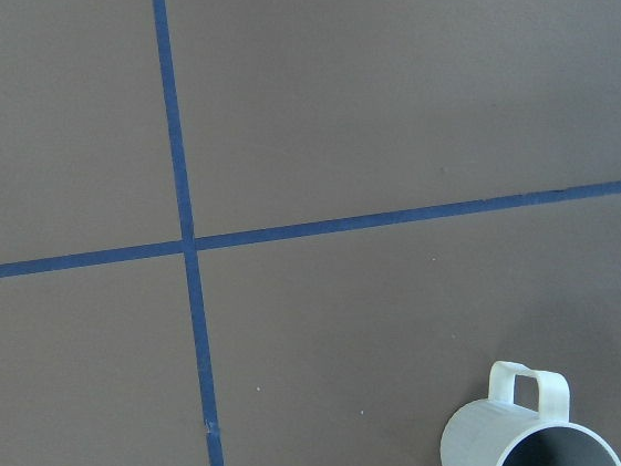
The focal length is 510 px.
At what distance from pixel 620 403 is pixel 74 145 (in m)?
0.461

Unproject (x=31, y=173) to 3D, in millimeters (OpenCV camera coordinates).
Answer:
(-211, -45, 386)

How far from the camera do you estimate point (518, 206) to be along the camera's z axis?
0.412 meters

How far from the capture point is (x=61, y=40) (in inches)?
15.82

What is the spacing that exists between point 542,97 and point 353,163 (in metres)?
0.168

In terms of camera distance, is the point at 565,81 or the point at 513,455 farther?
the point at 565,81

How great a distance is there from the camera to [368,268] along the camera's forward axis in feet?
1.298

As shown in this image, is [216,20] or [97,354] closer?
[97,354]

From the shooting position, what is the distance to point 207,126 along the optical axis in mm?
401

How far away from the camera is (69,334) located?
371 mm

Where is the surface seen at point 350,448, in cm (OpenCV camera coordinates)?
(2.9, 15.8, 37.5)

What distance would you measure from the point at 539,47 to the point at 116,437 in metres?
0.452

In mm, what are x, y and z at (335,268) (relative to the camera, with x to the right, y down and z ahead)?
(19, 27, 394)

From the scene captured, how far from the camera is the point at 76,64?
40.0 centimetres

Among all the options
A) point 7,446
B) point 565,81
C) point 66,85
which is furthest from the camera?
point 565,81

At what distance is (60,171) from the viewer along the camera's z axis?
388 mm

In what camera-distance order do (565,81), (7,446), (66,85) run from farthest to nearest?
(565,81) → (66,85) → (7,446)

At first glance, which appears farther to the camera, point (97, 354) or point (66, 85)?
point (66, 85)

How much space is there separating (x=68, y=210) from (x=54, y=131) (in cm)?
6.3

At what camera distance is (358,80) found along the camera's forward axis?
0.417m

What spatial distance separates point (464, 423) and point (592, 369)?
120mm

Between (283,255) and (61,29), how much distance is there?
0.822ft

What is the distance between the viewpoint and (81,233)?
382mm
